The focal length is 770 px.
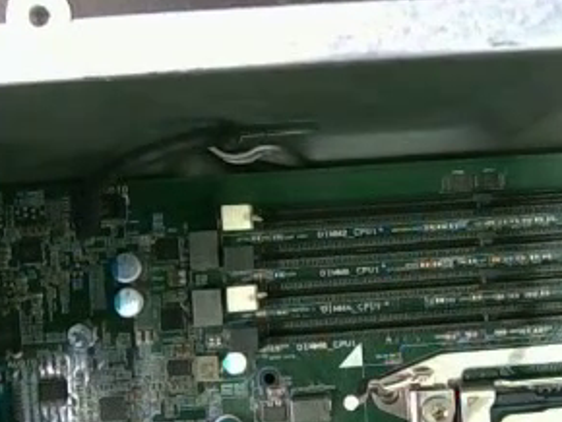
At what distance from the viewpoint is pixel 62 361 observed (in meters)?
0.21

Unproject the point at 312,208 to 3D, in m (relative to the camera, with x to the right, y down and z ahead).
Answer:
(0.009, -0.001, 0.210)

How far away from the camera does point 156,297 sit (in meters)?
0.21

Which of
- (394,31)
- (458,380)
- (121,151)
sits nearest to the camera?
(394,31)

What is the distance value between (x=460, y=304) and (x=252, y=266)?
2.30 inches

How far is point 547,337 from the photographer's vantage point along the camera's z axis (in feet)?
0.66

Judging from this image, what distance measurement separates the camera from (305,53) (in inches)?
2.50

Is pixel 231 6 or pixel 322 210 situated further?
pixel 322 210

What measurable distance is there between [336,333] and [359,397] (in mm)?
19

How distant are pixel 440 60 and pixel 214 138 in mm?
116

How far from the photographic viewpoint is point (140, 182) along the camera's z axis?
8.51 inches

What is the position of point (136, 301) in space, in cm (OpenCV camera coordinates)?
(-3.7, 2.4, 20.5)

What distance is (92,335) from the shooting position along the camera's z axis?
0.21 metres

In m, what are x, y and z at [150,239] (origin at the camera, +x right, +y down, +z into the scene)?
(-0.035, 0.008, 0.214)

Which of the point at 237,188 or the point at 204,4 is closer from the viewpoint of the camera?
the point at 204,4

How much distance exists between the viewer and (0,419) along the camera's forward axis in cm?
21.1

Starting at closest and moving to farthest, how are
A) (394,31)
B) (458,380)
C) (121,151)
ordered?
(394,31)
(121,151)
(458,380)

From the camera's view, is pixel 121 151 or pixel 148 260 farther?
pixel 148 260

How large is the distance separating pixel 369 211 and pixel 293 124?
47mm

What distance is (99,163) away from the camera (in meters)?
0.19

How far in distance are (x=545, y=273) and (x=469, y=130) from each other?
52mm

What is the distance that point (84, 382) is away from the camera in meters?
0.21

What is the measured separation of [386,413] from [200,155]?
0.09 meters
